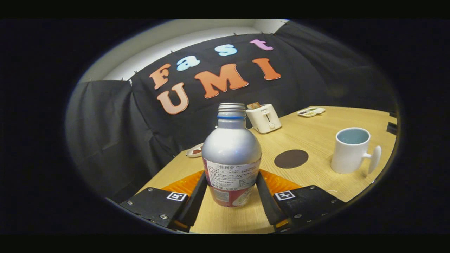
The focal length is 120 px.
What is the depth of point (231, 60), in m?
0.783
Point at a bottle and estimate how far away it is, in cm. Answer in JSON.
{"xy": [231, 158], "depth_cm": 9.6}
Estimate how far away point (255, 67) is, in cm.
78.5
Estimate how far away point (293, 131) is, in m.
0.431
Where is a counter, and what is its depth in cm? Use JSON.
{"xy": [316, 133], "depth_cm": 31.7}
